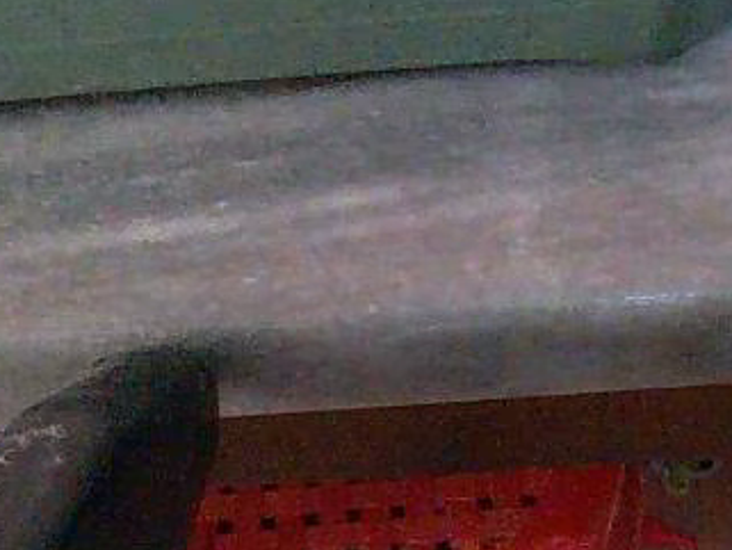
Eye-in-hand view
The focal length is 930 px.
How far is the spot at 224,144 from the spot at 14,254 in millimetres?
about 28 millimetres
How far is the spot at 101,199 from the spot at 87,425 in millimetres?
about 41 millimetres
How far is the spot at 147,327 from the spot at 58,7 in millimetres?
about 45 millimetres
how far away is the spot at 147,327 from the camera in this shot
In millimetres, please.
about 98 millimetres
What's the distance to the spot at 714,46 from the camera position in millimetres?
about 120 millimetres
